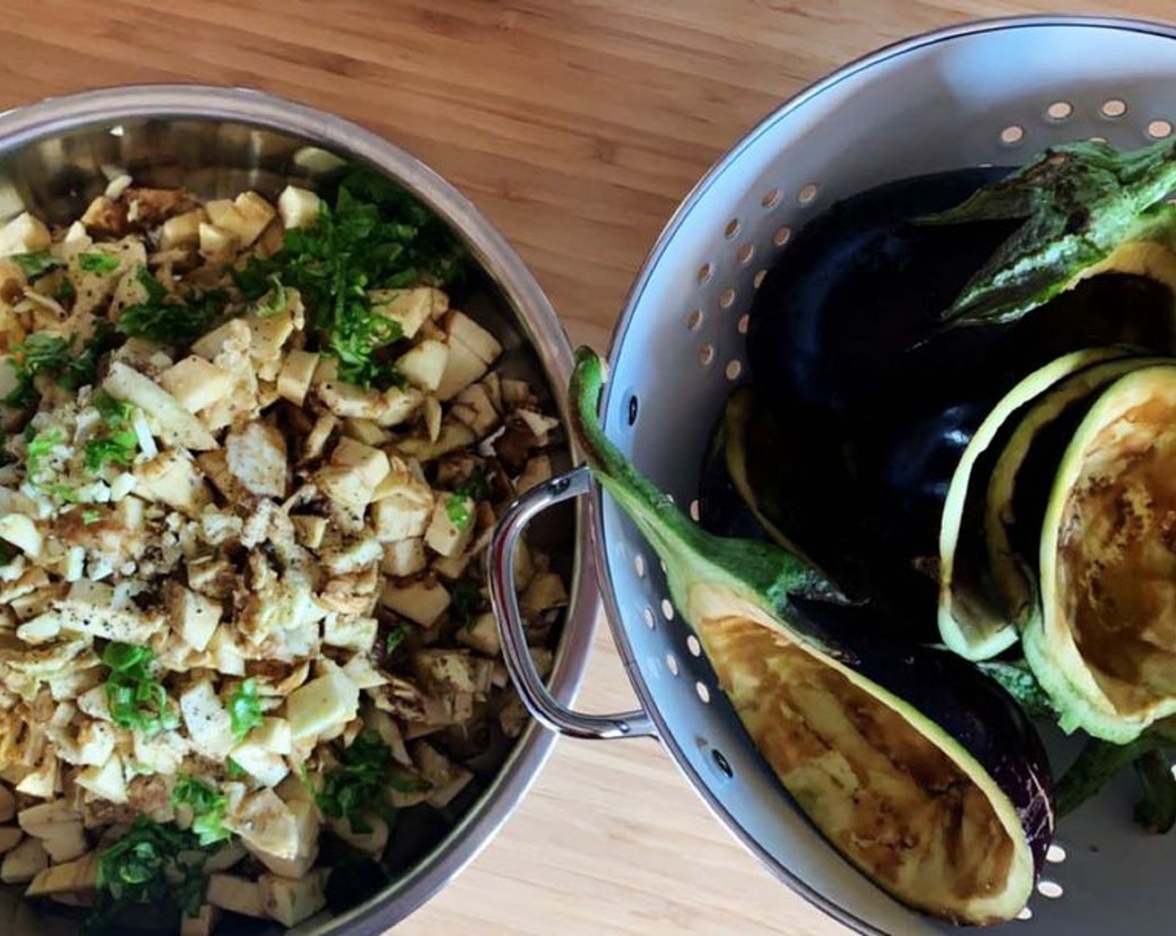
Find which of pixel (520, 62) and the hollowed eggplant half @ (853, 706) lies farther from the camera.
1. pixel (520, 62) 2. the hollowed eggplant half @ (853, 706)
Answer: 1
depth from camera for pixel (778, 370)
1. 1.077 m 2. 0.405 m 3. 0.661 m 4. 0.249 m
Answer: 3
From this vantage point, how far off is the metal handle loop @ (515, 623)?
1. 0.425 m 2. 0.939 m 3. 0.632 m 4. 1.395 m
Answer: 3
how far away is the hollowed eggplant half @ (853, 706) from the metal handle loop @ (515, 623)
1. 0.372 m 2. 0.167 m 3. 0.111 m 4. 0.249 m
Answer: 3
Please report the distance between the lens and pixel (658, 395).
1. 0.354 m 2. 0.662 m
Answer: 2
Quick one: depth of pixel (1159, 572)?
1. 5.250 m 2. 0.636 m 3. 1.286 m 4. 2.598 m
Answer: 2
Please give distance of pixel (658, 395) from pixel (1159, 572).
1. 0.246 m 2. 0.168 m 3. 0.114 m
Answer: 2
